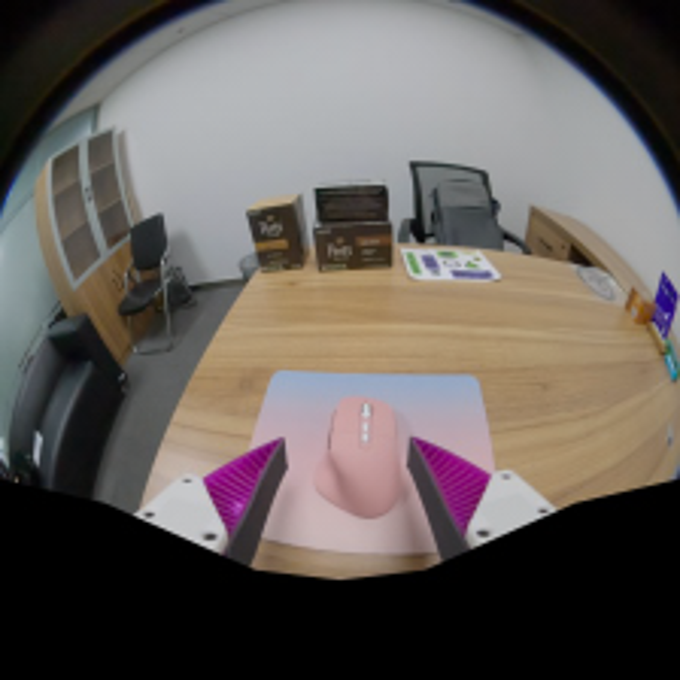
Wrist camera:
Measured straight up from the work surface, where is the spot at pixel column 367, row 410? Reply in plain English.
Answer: Measured up from the work surface, the spot at pixel column 367, row 410 is at 3.4 centimetres.
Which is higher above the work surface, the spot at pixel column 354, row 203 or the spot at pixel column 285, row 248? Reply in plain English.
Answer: Of the spot at pixel column 354, row 203 and the spot at pixel column 285, row 248, the spot at pixel column 354, row 203 is higher.
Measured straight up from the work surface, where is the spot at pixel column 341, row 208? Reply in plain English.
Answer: Measured up from the work surface, the spot at pixel column 341, row 208 is at 12.8 centimetres.
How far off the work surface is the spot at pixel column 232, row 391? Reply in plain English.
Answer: The spot at pixel column 232, row 391 is 0.0 centimetres above the work surface.
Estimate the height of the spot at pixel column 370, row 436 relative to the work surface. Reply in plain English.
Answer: Relative to the work surface, the height of the spot at pixel column 370, row 436 is 3.8 centimetres.
